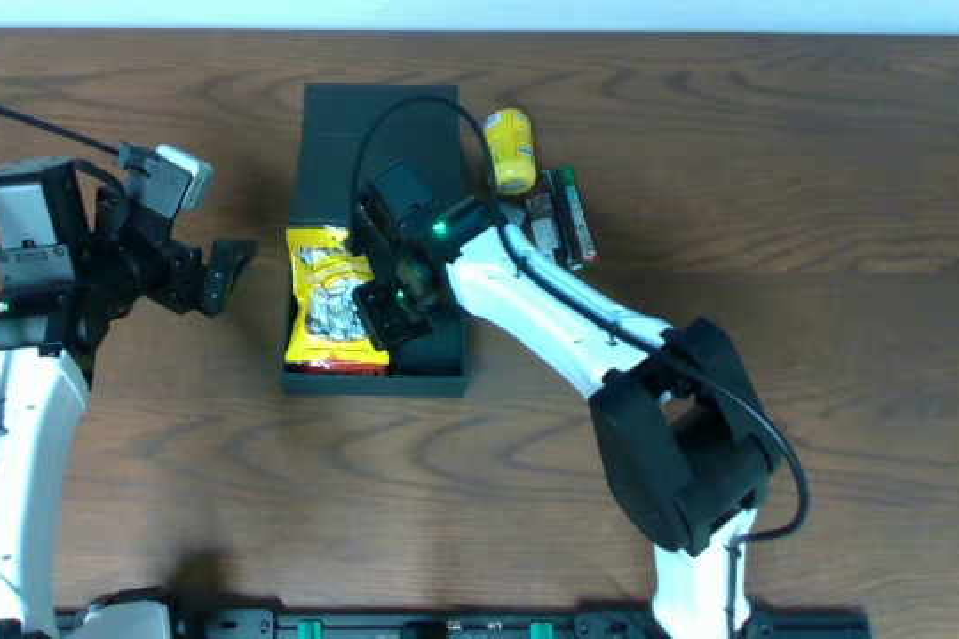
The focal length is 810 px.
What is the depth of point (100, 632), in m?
0.585
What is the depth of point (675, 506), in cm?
48.3
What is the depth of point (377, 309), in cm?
78.5
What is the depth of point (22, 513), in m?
0.440
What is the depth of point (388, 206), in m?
0.689
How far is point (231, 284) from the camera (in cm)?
71.6
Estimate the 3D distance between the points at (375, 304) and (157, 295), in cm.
20.7
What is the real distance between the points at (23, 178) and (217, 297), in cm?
18.9
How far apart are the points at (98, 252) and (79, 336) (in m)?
0.122
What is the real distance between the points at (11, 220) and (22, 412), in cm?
14.8
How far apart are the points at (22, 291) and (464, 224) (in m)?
0.319
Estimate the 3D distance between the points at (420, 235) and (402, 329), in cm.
16.8
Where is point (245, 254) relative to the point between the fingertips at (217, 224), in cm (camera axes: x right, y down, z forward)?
3.1, 3.0, -2.2
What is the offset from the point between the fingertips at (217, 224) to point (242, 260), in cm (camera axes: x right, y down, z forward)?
2.8, 3.5, -2.5
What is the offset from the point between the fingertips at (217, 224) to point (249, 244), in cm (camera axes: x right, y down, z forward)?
3.7, 2.2, -3.7
